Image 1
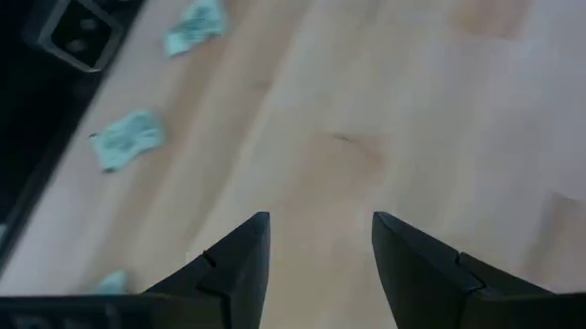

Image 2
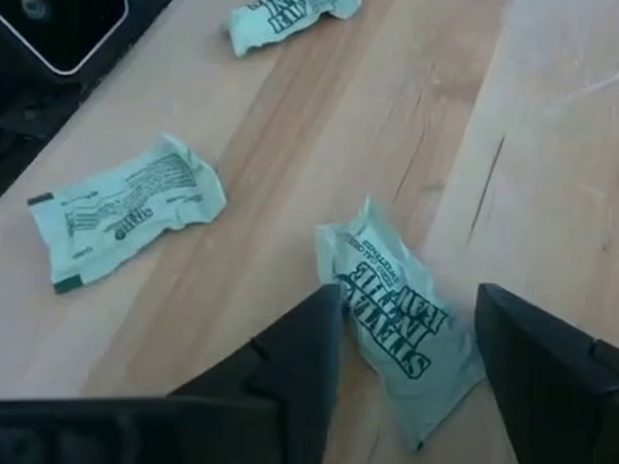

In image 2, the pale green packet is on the right.
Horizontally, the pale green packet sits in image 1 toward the left.
